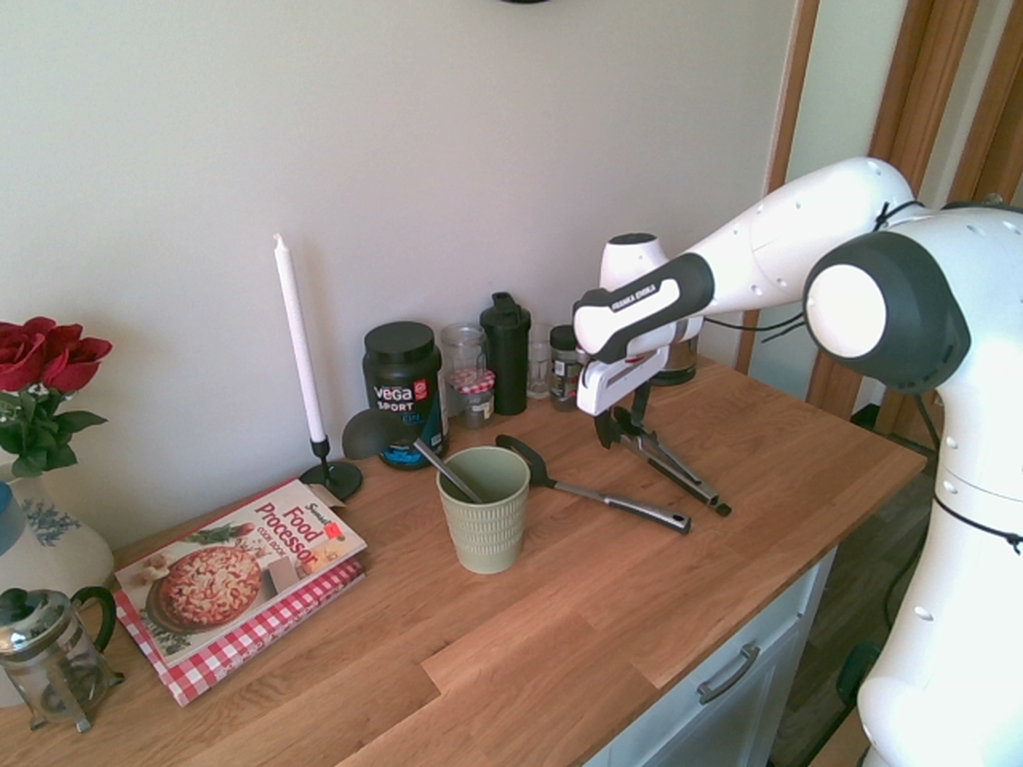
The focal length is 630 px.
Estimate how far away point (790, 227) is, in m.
0.552
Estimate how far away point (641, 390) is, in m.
1.056
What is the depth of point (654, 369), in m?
1.037
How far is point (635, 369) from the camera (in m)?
0.995
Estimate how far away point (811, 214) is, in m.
0.533
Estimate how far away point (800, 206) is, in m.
0.543
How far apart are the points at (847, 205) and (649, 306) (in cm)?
23.6
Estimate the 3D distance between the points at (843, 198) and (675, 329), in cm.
32.7
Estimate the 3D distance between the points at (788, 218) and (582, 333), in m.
0.313
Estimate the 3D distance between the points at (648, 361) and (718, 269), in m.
0.387
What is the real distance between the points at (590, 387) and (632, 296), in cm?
23.6
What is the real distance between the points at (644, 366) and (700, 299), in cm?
36.7
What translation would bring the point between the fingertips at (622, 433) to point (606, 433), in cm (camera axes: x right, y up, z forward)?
-3.5, 0.4, -5.4
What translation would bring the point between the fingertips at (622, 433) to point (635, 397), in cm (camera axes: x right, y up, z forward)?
2.1, 6.2, -0.2
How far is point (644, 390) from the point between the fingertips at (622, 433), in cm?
8.3
